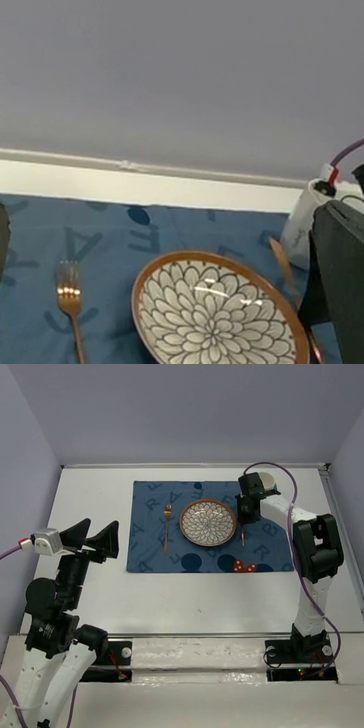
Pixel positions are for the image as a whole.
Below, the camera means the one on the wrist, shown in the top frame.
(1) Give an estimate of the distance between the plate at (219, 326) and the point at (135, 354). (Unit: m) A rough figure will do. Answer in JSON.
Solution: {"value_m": 0.11}
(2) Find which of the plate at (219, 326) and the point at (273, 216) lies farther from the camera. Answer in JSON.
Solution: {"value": "point at (273, 216)"}
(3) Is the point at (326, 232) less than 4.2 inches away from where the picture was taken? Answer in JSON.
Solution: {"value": false}
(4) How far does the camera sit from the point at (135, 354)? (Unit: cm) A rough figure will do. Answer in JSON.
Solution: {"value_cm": 57}
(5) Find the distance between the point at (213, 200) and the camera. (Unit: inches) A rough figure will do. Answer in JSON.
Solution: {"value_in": 34}
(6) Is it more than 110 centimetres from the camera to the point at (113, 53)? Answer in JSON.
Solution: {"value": false}
